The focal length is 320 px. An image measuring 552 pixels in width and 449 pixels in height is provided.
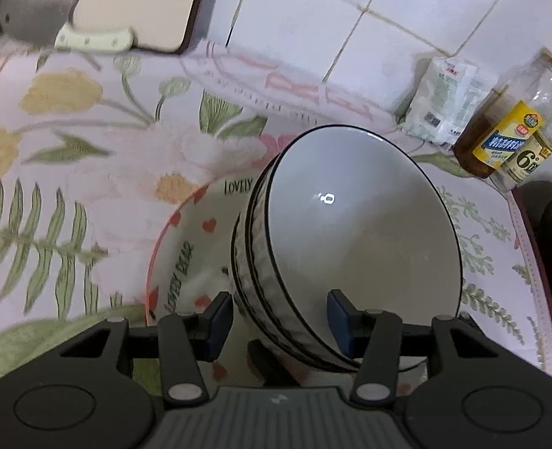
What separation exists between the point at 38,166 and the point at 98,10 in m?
0.229

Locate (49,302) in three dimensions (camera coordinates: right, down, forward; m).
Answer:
(-0.157, 0.054, 0.177)

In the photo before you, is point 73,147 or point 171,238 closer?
point 171,238

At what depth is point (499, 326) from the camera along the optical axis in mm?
310

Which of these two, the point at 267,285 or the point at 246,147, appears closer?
the point at 267,285

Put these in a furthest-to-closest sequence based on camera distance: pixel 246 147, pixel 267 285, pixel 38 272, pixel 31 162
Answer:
pixel 246 147 → pixel 31 162 → pixel 38 272 → pixel 267 285

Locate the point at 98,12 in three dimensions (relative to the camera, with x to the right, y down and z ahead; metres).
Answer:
(-0.223, -0.266, 0.290)

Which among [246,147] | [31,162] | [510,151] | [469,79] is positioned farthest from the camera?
[510,151]

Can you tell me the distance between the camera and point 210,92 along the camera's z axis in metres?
0.336

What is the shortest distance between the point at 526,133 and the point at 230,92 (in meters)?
0.451

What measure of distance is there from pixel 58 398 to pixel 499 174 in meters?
0.637

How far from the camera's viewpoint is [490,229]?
404mm

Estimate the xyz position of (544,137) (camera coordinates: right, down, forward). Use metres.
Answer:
(0.453, -0.147, 0.384)

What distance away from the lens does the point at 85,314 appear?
0.603 feet

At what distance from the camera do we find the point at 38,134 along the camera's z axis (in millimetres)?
234

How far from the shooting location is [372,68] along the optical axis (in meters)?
0.410

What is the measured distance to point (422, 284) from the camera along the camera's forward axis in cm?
17.3

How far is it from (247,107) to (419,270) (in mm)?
258

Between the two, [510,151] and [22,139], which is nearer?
[22,139]

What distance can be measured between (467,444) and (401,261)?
15.4 cm

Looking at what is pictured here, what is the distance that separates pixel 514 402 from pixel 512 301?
41.1cm

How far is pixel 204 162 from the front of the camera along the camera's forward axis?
0.927 ft

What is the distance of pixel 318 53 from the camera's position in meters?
0.400
